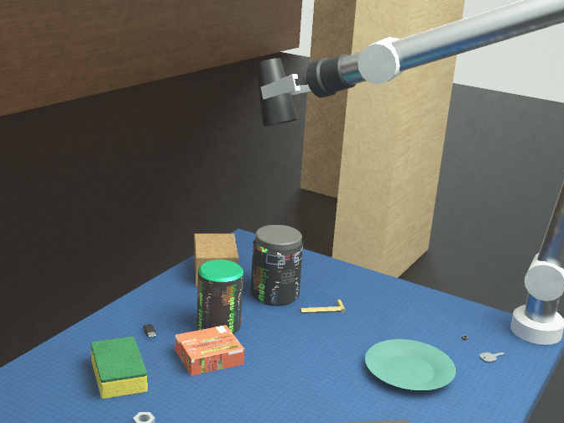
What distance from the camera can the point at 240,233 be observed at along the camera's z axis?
169.1 cm

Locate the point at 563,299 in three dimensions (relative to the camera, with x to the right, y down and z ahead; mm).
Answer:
(978, 305, 2799)

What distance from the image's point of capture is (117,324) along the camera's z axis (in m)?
1.329

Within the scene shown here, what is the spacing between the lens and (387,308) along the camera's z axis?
143.7cm

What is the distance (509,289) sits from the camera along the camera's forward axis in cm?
284.3

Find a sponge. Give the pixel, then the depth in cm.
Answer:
[118,367], 115.7 cm

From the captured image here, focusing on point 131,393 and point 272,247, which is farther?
point 272,247

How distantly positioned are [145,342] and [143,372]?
13.9 centimetres

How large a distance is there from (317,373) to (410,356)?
0.163 m

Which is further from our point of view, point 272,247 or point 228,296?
point 272,247

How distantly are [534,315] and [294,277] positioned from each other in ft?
1.347

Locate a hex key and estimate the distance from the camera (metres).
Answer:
[325,309], 1.406 metres

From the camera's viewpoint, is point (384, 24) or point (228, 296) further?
point (384, 24)

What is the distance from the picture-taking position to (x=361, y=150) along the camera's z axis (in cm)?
258.1

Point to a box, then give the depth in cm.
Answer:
(209,350), 122.1 cm

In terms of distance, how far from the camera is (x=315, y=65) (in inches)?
53.52

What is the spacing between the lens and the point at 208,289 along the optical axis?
1277mm

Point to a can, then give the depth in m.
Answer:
[220, 295], 1.276 m

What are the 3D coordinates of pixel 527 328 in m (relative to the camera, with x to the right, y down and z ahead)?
(0.411, 0.196, 1.350)

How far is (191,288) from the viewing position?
1.459 m

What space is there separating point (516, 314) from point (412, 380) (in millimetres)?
264
